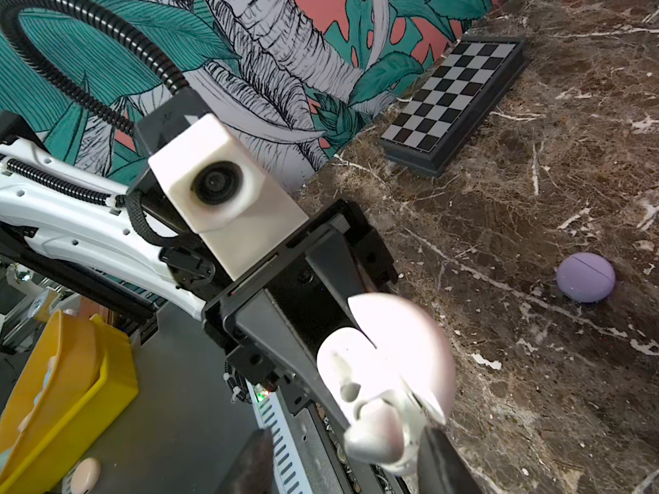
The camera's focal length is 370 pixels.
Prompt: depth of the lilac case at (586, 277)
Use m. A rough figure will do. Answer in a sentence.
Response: From the lens, the lilac case at (586, 277) is about 0.36 meters away.

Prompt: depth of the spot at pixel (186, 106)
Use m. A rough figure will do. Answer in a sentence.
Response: From the lens, the spot at pixel (186, 106) is about 0.15 meters away.

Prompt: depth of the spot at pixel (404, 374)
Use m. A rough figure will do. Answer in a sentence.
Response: From the lens, the spot at pixel (404, 374) is about 0.11 meters away.

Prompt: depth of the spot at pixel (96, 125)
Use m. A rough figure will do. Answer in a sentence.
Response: From the lens, the spot at pixel (96, 125) is about 0.58 meters away.

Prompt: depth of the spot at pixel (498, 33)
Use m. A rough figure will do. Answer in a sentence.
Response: From the lens, the spot at pixel (498, 33) is about 0.66 meters away.

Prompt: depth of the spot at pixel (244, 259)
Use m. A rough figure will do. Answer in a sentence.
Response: From the lens, the spot at pixel (244, 259) is about 0.19 meters away.

